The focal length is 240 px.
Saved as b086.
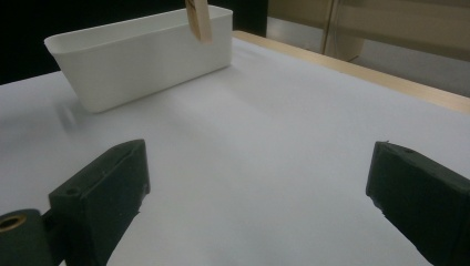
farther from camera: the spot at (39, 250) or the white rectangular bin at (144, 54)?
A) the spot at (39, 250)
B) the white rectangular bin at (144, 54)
B
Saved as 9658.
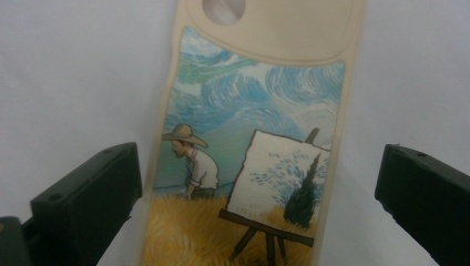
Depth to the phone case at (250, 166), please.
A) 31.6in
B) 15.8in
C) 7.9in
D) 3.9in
D
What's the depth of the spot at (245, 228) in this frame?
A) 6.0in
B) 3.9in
B
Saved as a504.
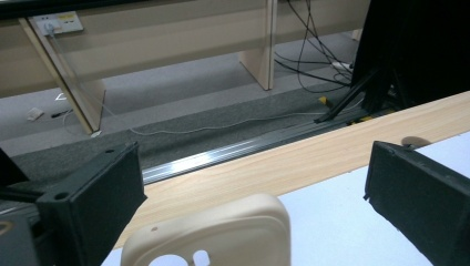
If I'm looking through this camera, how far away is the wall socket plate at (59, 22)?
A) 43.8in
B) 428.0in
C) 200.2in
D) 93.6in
A
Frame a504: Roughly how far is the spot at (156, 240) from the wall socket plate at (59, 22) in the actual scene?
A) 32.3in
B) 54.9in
B
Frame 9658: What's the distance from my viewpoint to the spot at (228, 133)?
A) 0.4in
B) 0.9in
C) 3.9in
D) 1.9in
C
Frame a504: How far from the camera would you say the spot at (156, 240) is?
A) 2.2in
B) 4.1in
B
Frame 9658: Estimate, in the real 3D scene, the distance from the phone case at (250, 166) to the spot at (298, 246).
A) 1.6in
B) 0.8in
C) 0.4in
A
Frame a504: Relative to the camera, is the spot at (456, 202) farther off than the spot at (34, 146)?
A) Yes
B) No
B
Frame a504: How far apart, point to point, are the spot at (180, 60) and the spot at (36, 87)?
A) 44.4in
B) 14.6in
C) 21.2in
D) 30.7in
D
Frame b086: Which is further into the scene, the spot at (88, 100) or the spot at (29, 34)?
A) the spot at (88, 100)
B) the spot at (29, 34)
B
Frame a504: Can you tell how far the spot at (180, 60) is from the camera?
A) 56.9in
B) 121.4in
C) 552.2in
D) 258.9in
A
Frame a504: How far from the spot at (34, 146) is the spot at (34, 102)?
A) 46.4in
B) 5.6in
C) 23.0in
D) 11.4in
C
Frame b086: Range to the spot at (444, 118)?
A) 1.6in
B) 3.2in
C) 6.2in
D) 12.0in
D
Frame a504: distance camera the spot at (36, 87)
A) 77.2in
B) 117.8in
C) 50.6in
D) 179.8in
C
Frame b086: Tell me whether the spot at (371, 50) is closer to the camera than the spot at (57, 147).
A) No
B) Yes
A
